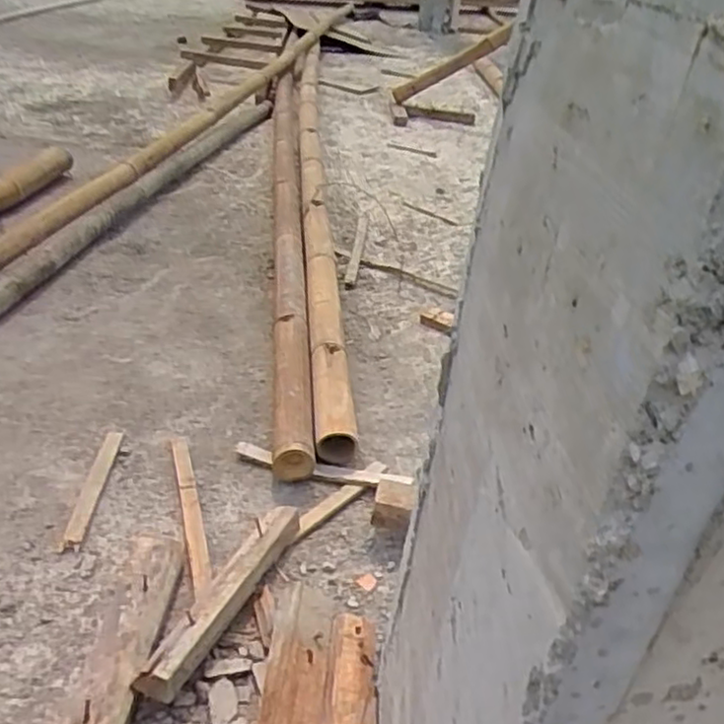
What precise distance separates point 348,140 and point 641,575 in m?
2.452

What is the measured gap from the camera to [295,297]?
134.0 cm

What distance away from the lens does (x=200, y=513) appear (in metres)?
0.937

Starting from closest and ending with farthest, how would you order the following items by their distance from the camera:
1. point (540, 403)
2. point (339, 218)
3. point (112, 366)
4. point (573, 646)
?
point (573, 646) < point (540, 403) < point (112, 366) < point (339, 218)

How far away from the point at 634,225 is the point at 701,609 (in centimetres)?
13.7

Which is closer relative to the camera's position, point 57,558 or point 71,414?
point 57,558

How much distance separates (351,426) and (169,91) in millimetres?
2083

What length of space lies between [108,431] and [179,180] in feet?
3.558

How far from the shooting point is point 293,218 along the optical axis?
1706 mm

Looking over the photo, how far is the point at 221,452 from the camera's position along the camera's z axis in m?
1.049

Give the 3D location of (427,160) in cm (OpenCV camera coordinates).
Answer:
(22.8, -70.2, 244.0)

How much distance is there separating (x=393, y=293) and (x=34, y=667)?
1042 millimetres

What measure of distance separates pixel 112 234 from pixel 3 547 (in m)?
0.927

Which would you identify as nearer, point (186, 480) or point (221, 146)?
point (186, 480)

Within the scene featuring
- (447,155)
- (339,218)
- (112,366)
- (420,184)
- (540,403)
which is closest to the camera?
(540,403)

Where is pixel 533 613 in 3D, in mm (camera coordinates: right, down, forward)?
(71, 105, 292)

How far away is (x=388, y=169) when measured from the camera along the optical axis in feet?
7.668

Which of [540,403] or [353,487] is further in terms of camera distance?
[353,487]

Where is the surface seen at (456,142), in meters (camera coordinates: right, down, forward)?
(0.352, -0.820, 2.620)

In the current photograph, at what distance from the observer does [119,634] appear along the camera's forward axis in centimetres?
74.6

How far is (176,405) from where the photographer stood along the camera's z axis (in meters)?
1.130

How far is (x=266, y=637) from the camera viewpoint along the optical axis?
801mm

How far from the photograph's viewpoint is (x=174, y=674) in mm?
695
